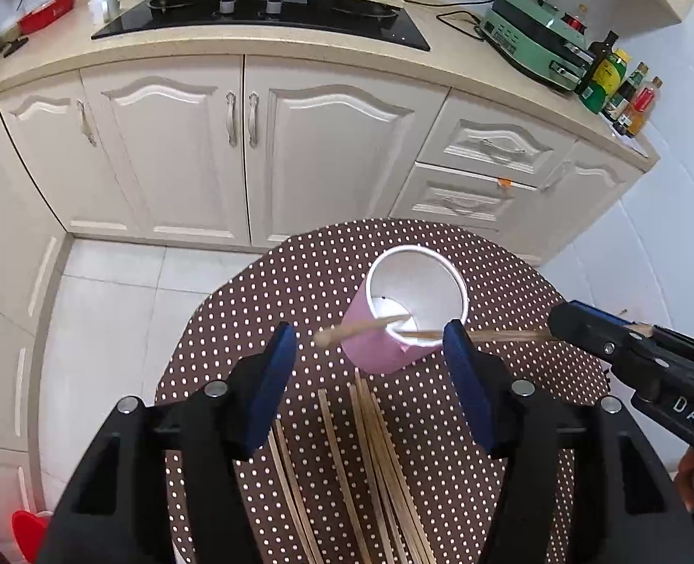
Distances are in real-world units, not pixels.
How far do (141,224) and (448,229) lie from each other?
94.9cm

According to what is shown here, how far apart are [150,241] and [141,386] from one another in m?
0.50

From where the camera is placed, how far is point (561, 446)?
0.195 ft

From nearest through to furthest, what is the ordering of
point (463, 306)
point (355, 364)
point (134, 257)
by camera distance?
point (463, 306), point (355, 364), point (134, 257)

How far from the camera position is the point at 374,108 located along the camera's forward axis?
55.9 cm

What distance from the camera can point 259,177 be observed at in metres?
0.73

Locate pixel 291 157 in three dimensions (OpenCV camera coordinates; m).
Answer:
(-0.129, -0.280, 0.676)

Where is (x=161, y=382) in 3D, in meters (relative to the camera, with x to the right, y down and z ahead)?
(-0.174, 0.098, 0.251)

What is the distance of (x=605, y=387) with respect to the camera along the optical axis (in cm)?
33.0

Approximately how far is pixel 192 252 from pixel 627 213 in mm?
1551

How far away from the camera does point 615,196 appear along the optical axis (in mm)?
782

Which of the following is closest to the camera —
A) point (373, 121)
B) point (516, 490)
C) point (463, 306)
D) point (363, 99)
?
point (516, 490)

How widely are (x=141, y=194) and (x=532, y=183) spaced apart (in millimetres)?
1119

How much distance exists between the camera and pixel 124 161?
24.56 inches

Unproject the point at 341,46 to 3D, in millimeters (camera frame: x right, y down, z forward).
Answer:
(-17, -395, 429)

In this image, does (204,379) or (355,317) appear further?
(204,379)

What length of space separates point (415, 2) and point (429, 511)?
3.855ft

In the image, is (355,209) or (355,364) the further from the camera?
(355,209)

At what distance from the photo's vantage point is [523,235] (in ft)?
3.27

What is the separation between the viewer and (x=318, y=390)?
277 millimetres

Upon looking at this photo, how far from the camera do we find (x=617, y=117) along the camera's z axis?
61.7cm

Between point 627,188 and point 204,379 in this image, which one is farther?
point 627,188

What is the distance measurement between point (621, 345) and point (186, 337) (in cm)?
32.2
